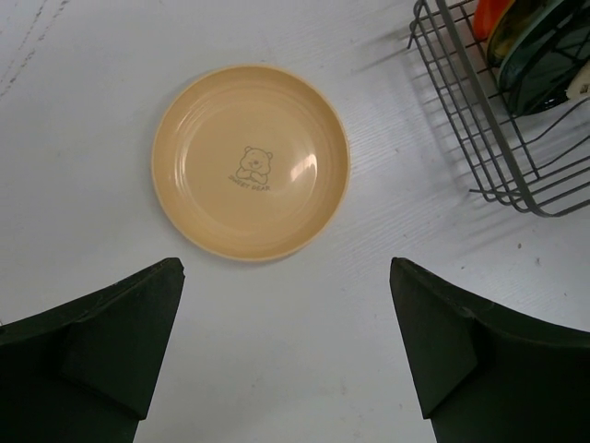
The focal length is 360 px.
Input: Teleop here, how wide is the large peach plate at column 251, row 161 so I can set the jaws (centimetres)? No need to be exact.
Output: 20 cm
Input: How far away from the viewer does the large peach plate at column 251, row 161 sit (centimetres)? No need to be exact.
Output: 38 cm
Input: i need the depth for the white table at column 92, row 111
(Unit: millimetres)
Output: 381 mm
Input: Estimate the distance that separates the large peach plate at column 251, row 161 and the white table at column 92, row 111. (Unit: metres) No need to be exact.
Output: 0.18 m
